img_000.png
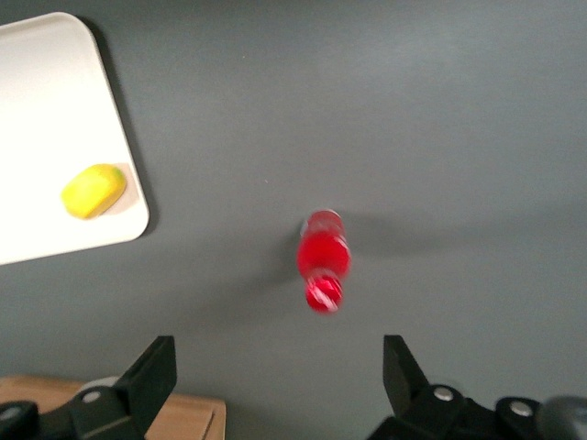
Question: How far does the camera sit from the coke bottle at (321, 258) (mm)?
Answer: 303

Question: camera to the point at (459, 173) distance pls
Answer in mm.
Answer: 406

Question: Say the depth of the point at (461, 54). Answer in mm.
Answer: 373

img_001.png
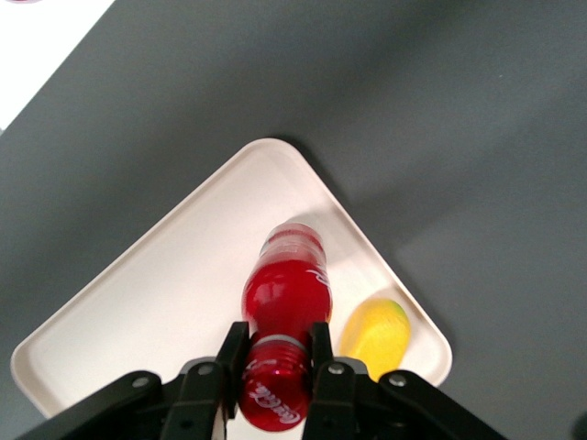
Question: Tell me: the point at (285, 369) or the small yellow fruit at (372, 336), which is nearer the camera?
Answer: point at (285, 369)

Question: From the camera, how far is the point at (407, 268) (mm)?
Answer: 298

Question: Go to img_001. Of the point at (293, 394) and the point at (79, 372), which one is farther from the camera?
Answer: point at (79, 372)

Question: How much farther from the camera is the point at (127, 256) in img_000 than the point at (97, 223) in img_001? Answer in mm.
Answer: 127

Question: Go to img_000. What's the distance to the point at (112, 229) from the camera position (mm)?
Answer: 436

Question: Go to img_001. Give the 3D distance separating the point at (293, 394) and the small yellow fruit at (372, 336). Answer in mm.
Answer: 169

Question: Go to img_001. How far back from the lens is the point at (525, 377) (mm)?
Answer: 302

